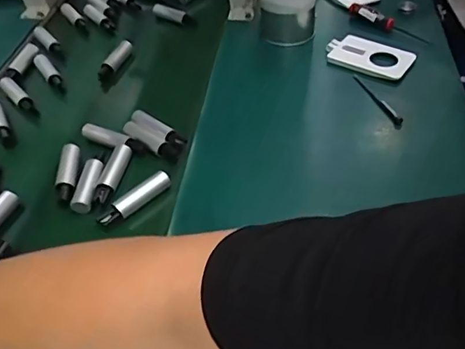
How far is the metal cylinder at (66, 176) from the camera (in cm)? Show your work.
Edge pixels: (73, 143), (62, 201)
True size across the view ≈ 6.4 cm
Size in pixels = √((73 - 62)² + (201 - 143)²) = 59 px
Focal length ≈ 460 px
Depth = focal length × true size / size in pixels = 460 × 6.4 / 59 = 49.9 cm
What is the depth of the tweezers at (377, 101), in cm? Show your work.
Edge pixels: (355, 74), (400, 127)
True size across the view ≈ 9.1 cm
Size in pixels = √((400 - 355)² + (127 - 74)²) = 70 px
Depth = focal length × true size / size in pixels = 460 × 9.1 / 70 = 59.8 cm
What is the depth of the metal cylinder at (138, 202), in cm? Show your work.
Edge pixels: (100, 224), (168, 175)
True size across the view ≈ 8.7 cm
Size in pixels = √((168 - 100)² + (224 - 175)²) = 84 px
Depth = focal length × true size / size in pixels = 460 × 8.7 / 84 = 47.6 cm
